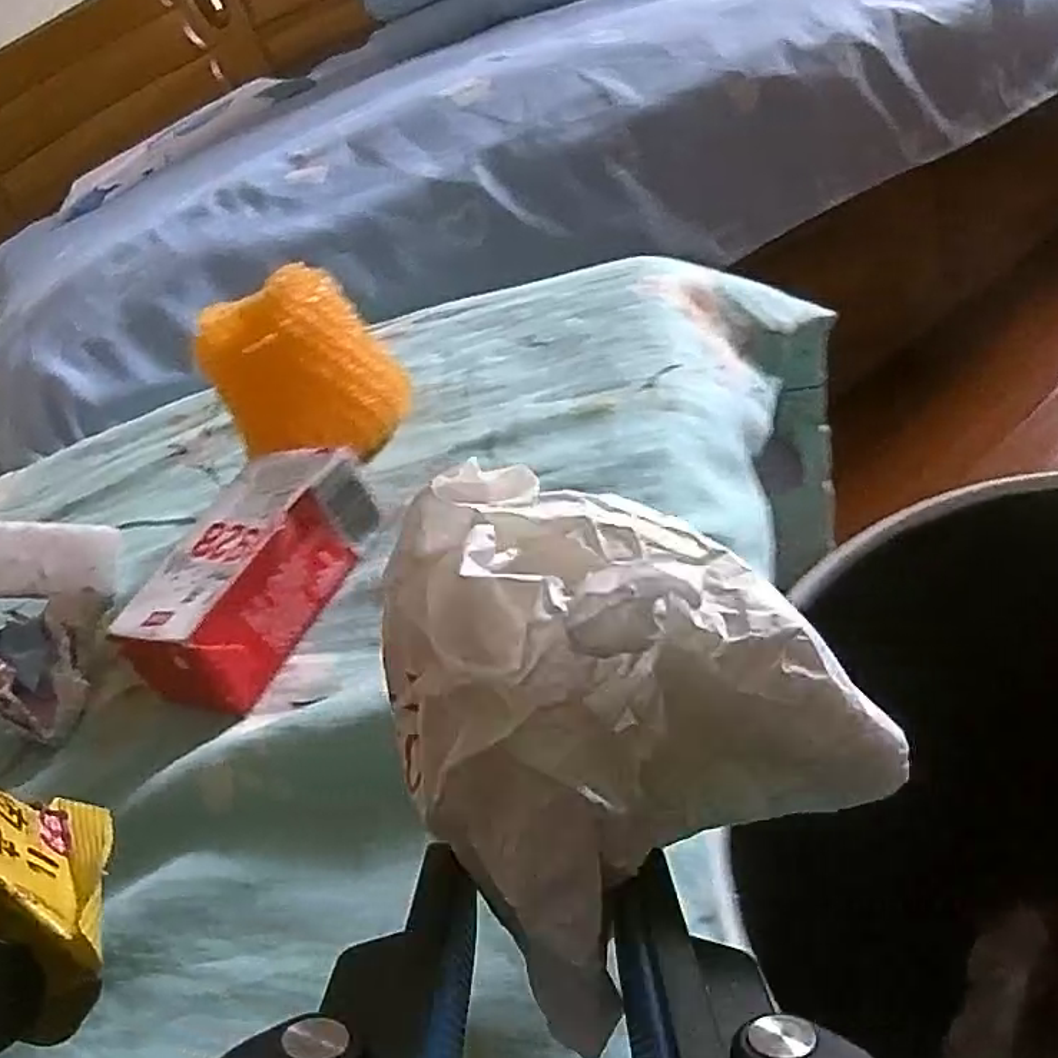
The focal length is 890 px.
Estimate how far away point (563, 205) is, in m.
0.622
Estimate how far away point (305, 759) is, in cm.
20.9
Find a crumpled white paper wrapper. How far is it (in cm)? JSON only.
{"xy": [604, 679], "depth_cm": 9.4}
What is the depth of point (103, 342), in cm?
53.0
